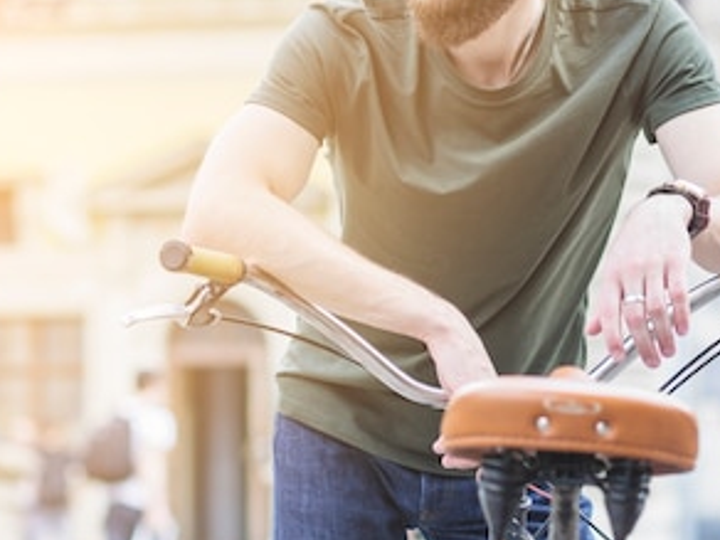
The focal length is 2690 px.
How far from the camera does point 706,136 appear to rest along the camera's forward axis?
3.60 meters

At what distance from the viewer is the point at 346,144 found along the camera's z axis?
373 cm

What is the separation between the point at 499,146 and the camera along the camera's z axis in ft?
11.9

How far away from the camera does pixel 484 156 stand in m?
3.62

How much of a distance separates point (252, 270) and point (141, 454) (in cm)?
1373

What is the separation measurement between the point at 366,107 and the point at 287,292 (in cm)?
41

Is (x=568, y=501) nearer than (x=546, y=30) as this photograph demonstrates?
Yes

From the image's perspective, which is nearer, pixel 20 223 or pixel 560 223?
pixel 560 223

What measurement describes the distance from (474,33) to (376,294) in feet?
1.25

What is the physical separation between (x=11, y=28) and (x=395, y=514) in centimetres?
2278

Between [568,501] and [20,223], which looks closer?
[568,501]

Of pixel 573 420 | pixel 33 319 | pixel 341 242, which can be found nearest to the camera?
pixel 573 420

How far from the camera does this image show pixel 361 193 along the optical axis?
12.3ft

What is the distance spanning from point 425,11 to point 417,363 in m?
0.52

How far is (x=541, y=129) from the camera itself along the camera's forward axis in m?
3.61

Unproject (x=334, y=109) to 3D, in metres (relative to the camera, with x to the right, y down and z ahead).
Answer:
(-0.04, -0.22, 3.71)

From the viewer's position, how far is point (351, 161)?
3.75m

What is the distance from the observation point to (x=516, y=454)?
3.07 metres

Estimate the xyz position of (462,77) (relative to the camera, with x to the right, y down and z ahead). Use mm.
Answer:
(139, -261, 3653)

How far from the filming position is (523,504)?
343 centimetres

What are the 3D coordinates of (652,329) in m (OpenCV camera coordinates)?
(0.35, 0.07, 3.21)

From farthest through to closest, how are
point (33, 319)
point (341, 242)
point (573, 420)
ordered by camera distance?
point (33, 319)
point (341, 242)
point (573, 420)

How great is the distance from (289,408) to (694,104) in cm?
72
